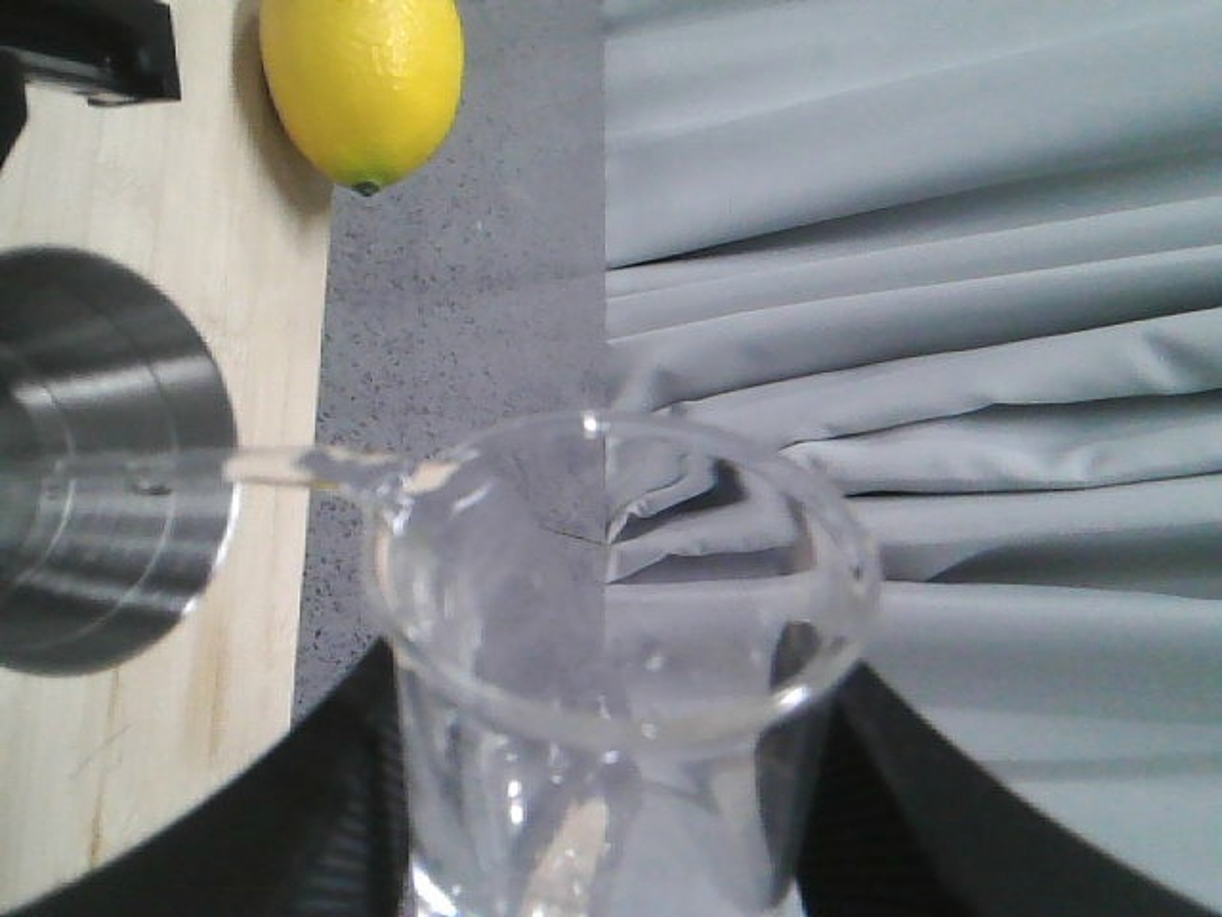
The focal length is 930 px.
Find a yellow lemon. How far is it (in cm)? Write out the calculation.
Pixel: (363, 71)
Edge pixels: (272, 97), (459, 97)
Size in the image = 459 - 272 = 187 px
Real size ~ 5.9 cm
Distance = focal length * real size / size in the image = 930 * 5.9 / 187 = 29.3 cm
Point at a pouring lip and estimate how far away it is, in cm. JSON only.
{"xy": [732, 721], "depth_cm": 7.7}
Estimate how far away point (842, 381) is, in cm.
61.1
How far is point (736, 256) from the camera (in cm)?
67.5
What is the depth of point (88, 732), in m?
0.23
